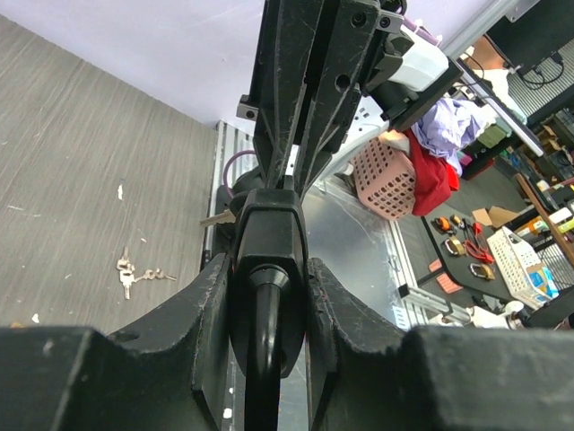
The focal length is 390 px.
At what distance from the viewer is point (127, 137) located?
2.226 ft

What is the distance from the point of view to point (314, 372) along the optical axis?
3.82 inches

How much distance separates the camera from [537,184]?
2793 mm

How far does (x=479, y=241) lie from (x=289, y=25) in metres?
1.505

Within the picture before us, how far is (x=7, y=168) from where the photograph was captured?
505mm

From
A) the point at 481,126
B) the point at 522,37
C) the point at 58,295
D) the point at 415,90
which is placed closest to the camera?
the point at 58,295

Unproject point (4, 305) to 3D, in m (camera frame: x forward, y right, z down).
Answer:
(0.412, -0.314, 0.100)

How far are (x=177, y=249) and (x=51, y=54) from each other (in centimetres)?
43.4

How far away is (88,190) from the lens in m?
0.564

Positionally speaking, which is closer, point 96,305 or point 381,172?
point 96,305

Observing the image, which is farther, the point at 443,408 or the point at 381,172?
the point at 381,172

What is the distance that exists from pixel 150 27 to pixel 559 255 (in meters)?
3.232

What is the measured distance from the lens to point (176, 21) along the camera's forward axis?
27.74 inches

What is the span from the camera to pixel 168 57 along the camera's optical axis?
0.753 meters

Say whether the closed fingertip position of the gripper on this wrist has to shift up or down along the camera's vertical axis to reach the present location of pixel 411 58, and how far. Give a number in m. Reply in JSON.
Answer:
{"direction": "up", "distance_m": 0.198}

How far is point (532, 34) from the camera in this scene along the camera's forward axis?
872mm

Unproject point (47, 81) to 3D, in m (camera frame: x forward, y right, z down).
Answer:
(0.639, -0.407, -0.228)

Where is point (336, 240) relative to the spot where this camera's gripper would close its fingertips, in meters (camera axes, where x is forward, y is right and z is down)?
(0.743, 0.122, 0.038)

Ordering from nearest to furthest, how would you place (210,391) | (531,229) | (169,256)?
(210,391), (169,256), (531,229)

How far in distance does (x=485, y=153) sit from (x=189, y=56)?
450.4 centimetres

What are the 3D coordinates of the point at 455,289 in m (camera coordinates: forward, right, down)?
(1.175, 0.501, 0.221)

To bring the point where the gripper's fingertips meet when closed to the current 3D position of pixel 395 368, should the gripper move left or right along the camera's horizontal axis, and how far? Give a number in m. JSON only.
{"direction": "right", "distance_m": 0.022}

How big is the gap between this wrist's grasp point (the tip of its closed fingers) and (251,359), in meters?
0.057

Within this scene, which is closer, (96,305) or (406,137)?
(96,305)

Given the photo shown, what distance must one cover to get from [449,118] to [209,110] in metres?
0.529

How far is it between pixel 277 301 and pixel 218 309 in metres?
0.016

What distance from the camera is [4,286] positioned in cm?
42.3
